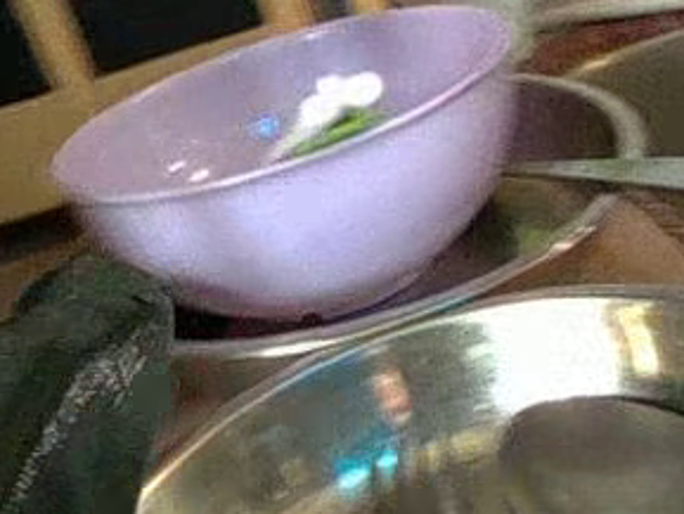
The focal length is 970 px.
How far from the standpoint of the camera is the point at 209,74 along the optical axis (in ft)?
1.15

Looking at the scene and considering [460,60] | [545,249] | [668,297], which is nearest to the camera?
[668,297]

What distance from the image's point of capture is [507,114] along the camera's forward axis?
0.28m

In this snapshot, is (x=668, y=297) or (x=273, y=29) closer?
(x=668, y=297)

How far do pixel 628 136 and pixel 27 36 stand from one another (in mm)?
225

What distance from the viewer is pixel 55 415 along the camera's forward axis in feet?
0.23

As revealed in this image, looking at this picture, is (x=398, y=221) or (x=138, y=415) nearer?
(x=138, y=415)

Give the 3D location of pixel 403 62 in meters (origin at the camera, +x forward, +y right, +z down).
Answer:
(0.337, 0.022, -0.068)

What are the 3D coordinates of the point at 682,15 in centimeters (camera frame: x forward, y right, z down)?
(48.1, 17.5, -12.4)

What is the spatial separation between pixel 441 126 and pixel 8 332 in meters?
0.18

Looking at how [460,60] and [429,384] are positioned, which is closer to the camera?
[429,384]

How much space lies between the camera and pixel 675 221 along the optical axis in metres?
0.29

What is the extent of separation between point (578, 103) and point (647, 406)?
0.14 meters

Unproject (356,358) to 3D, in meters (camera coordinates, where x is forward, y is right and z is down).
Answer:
(0.213, 0.003, 0.023)

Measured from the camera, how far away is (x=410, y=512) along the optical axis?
0.20m

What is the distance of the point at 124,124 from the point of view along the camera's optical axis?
0.32 metres

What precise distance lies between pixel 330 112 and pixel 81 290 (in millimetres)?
224

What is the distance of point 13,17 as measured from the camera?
360mm

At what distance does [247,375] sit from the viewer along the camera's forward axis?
9.13 inches

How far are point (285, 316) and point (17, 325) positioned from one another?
18.5 centimetres

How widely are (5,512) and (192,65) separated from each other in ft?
1.08

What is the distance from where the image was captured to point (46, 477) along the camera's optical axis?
6.8cm

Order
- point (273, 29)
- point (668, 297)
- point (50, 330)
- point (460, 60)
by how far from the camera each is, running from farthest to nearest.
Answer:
point (273, 29) → point (460, 60) → point (668, 297) → point (50, 330)
